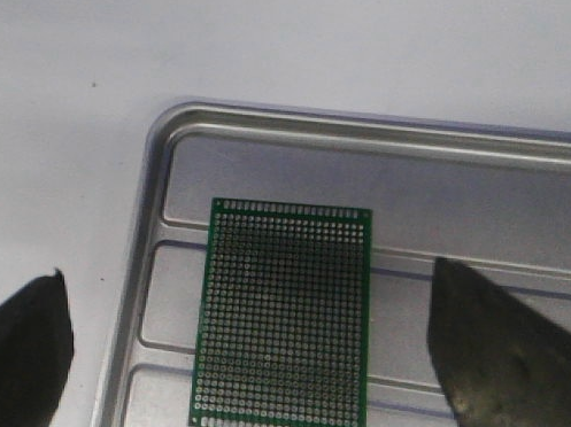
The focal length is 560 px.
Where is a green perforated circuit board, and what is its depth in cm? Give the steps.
Pixel: (282, 336)
Opposite edges: (200, 315), (367, 327)
Apparent span = sqrt((367 - 200)^2 + (327 - 315)^2) = 167 px
Actual span: about 5.9 cm
Distance from the camera = focal length * actual span / apparent span = 560 * 5.9 / 167 = 19.8 cm
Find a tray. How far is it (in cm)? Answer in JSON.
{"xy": [509, 201], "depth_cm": 21.0}
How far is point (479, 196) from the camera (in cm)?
21.1
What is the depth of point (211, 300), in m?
0.21
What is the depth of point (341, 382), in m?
0.19
